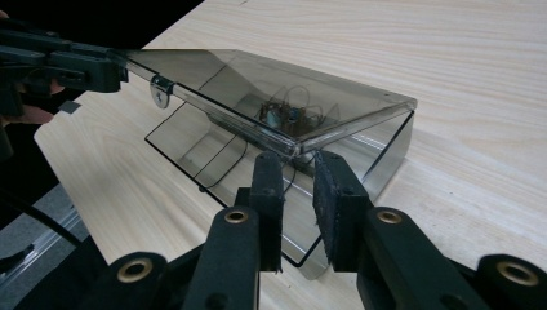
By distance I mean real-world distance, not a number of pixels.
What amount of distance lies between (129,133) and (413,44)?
0.34 m

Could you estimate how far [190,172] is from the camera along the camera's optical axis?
269mm

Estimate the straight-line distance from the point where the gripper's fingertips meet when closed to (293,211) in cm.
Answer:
10.4

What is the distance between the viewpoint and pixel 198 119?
279mm

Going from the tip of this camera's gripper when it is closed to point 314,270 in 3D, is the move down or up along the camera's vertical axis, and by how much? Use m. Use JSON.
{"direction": "down", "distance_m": 0.057}

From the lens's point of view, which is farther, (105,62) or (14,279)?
(14,279)

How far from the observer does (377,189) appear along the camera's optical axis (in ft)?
0.62

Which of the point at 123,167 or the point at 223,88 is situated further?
the point at 123,167

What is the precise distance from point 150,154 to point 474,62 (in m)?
0.33

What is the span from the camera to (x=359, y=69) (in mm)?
286

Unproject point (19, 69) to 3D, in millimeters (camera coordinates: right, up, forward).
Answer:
(-161, 55, 178)

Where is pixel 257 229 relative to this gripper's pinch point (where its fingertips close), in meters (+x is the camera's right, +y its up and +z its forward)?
(-0.012, -0.009, -0.048)

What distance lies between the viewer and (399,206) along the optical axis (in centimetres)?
19.1

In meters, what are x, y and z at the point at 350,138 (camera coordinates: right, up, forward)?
(0.065, 0.014, 0.235)

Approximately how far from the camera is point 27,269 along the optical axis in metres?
1.17

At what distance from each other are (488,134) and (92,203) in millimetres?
361

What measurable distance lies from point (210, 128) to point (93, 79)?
121 millimetres

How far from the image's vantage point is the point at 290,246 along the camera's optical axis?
7.76 inches

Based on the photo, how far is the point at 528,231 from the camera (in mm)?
160

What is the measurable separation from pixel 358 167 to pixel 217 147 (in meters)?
0.14

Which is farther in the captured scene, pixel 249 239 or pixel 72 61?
pixel 72 61

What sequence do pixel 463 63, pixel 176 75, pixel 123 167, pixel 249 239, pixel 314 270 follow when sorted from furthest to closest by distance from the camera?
pixel 123 167, pixel 463 63, pixel 176 75, pixel 314 270, pixel 249 239

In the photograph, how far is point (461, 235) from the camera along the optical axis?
0.556ft

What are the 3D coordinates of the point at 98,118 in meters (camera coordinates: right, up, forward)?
(-0.243, 0.052, 0.389)

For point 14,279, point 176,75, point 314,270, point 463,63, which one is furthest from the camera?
point 14,279

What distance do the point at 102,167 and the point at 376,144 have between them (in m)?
0.29

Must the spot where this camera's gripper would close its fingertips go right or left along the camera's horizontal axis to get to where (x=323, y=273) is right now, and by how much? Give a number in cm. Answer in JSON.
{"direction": "right", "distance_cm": 2.3}
